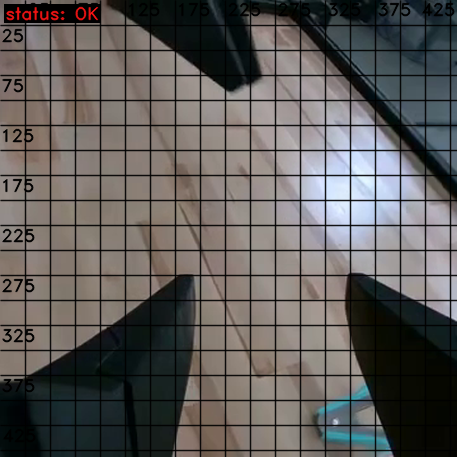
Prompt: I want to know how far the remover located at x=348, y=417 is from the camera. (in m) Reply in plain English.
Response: Roughly 0.284 m.

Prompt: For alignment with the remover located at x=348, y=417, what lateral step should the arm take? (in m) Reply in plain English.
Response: 0.063 m to the right to line up with the remover located at x=348, y=417.

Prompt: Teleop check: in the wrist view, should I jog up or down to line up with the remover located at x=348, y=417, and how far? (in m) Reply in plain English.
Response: 0.167 m down relative to the gripper axis.

